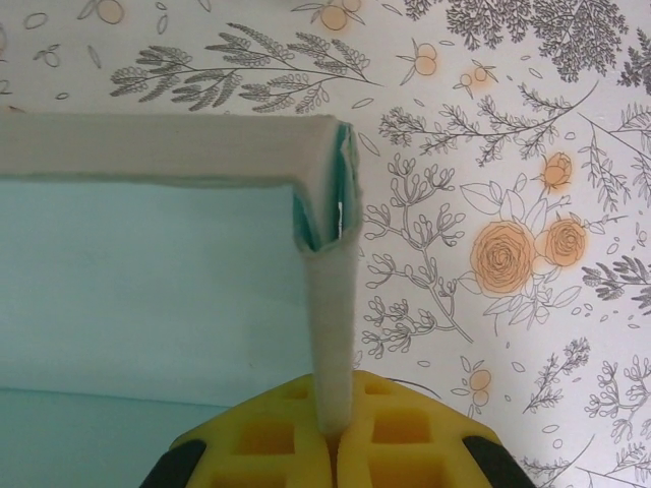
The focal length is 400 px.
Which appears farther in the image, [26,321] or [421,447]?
[26,321]

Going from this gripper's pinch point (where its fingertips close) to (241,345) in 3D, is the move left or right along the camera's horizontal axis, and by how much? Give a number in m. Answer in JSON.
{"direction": "left", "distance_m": 0.028}

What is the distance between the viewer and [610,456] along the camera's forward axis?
237 millimetres

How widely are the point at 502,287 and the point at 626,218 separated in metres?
0.091

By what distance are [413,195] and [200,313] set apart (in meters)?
0.115

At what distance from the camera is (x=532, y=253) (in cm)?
21.1

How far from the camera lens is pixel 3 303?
0.398ft

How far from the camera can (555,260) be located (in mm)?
216

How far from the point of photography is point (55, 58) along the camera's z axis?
0.483 feet

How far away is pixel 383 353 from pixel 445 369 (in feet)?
0.118

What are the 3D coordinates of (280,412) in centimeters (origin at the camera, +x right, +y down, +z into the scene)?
(-0.9, 3.1, 7.3)

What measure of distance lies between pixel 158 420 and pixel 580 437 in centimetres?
23.3

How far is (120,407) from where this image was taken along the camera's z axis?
0.133 meters

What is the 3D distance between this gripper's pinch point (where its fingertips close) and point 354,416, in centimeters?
2.4

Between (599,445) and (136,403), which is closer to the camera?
(136,403)

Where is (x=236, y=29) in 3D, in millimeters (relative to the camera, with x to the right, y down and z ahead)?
(-38, -89, 164)

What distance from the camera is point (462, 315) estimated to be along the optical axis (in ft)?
0.664

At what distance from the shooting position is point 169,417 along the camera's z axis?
13.4 centimetres

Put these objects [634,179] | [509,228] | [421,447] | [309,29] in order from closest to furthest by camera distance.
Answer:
1. [421,447]
2. [309,29]
3. [509,228]
4. [634,179]

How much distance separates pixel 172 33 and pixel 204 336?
0.121 meters

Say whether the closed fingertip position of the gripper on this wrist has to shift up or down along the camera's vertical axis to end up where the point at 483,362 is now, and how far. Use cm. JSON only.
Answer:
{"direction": "down", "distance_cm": 2.7}

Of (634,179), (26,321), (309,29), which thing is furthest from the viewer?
(634,179)

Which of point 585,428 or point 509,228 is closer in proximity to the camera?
point 509,228

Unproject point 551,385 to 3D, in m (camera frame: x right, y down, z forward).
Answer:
(0.126, 0.080, 0.221)

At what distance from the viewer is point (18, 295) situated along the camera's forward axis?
120mm

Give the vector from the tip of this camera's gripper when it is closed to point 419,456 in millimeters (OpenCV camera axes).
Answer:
(12, -4, -35)

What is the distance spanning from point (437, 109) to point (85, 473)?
0.664ft
